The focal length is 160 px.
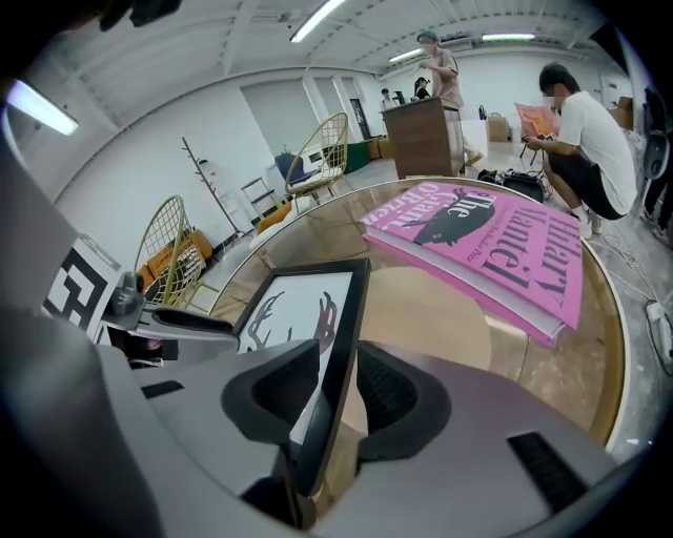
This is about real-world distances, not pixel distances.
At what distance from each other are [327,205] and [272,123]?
3.429 meters

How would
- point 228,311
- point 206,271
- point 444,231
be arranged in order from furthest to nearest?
point 206,271 > point 228,311 > point 444,231

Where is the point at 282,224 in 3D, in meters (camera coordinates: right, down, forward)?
(-0.334, -0.243, 0.938)

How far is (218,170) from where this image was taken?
6.697 feet

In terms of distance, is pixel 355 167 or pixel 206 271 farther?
pixel 355 167

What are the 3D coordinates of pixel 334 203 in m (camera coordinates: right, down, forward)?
(-0.004, -0.166, 0.421)

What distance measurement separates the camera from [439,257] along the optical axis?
0.123 metres

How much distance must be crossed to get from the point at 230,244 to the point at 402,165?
268.5cm

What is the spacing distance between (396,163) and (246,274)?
1395mm

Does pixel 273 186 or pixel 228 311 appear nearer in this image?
pixel 228 311

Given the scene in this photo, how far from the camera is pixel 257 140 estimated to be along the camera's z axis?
227.9 cm

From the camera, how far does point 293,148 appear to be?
281.3cm

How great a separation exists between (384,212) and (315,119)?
13.859 ft

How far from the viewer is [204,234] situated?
2.207 metres

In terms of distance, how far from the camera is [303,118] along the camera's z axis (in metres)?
2.694

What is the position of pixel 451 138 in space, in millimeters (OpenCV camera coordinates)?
(829, -905, 813)

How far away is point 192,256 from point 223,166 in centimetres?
158.2

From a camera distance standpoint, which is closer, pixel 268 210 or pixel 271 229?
pixel 271 229

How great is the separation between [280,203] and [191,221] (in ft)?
5.102

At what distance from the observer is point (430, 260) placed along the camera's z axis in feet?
0.446

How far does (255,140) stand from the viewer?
7.409 feet

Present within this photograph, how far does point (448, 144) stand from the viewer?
794 millimetres

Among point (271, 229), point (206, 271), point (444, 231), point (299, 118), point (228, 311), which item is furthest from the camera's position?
point (299, 118)
